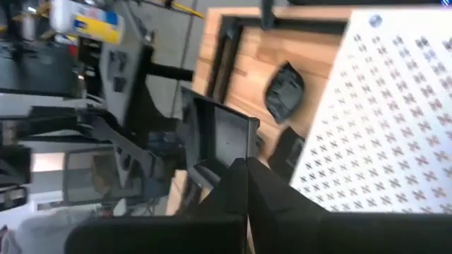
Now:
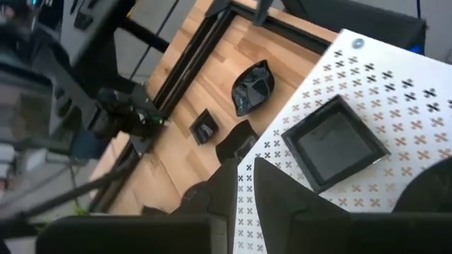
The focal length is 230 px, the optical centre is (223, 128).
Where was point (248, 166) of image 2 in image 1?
[303, 177]
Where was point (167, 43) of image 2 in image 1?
[192, 73]
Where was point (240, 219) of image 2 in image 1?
hidden
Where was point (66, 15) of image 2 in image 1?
[105, 82]
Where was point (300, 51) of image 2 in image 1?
[319, 39]
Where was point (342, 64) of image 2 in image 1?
[365, 49]
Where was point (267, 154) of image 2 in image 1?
[317, 161]
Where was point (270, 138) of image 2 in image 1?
[315, 144]
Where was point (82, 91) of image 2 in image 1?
[136, 145]
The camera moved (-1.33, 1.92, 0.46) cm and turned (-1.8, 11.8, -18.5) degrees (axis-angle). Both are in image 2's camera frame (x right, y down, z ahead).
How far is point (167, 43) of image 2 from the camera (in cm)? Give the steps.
In image 1: (192, 73)
Lens distortion: small
Without the rotation = (192, 73) rotated by (1.8, -11.8, 18.5) degrees = (164, 48)
Parallax in y = 48 - 43 = 5 px, too small to triangulate
Estimated depth ≈ 136.9 cm
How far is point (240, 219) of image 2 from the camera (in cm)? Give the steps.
In image 1: hidden, so can't triangulate
Estimated depth ≈ 23.8 cm
